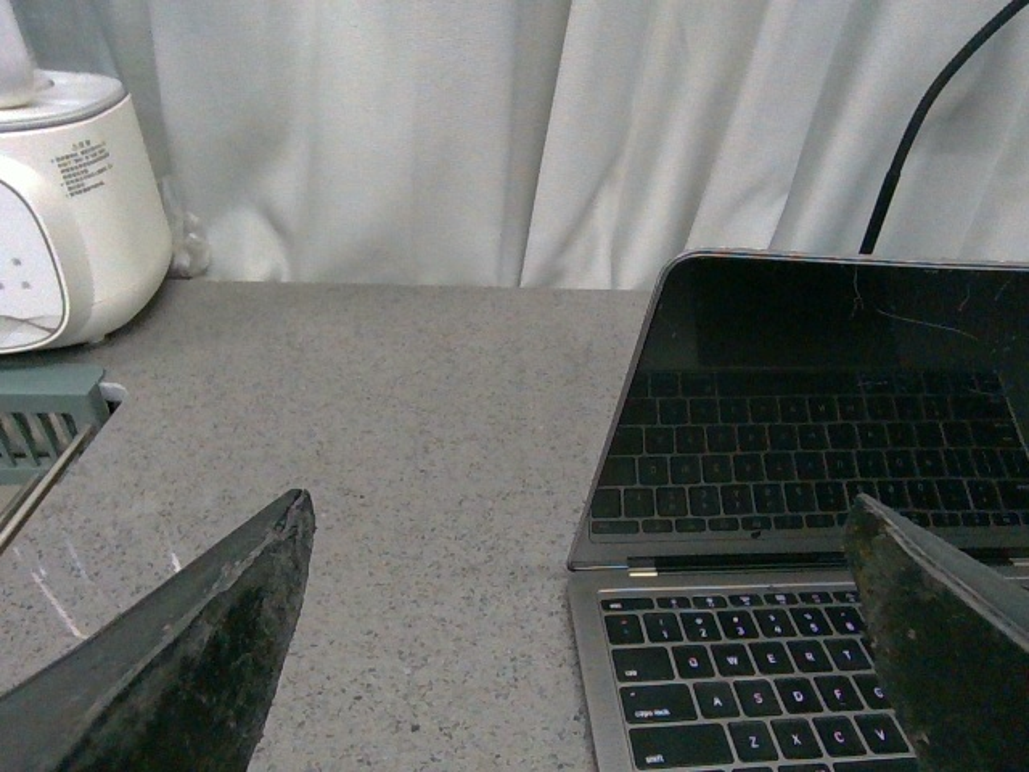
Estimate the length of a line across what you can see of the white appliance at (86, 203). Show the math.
Real size: about 22.1 cm
Edges: (86, 73), (86, 340)
Size in the image = 340 - 73 = 267 px
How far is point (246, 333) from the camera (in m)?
0.545
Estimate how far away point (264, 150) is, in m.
0.586
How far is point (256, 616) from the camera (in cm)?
8.0
